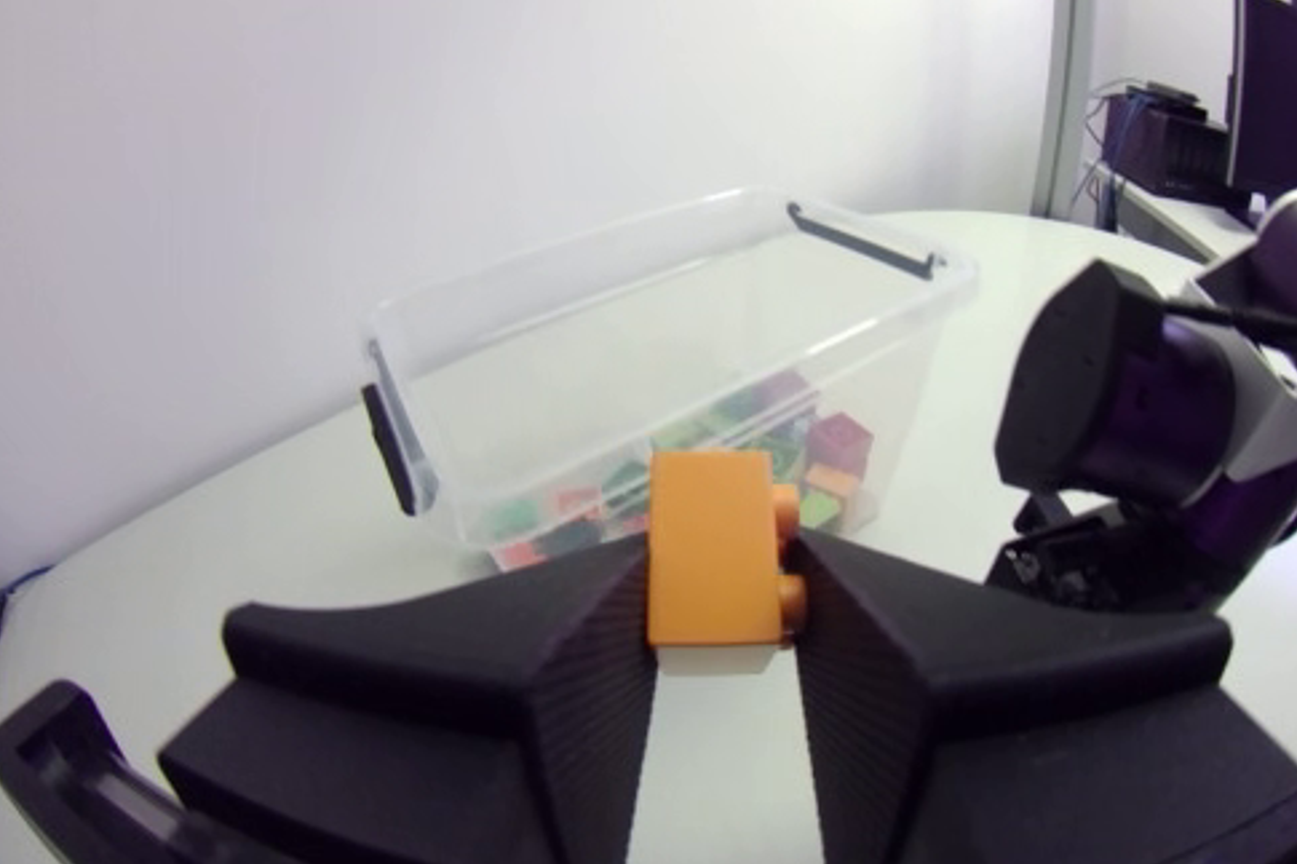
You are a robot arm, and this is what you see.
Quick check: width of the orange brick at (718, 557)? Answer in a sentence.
That'd be about 0.8 inches.
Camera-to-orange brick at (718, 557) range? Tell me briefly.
Depth: 3.5 inches.
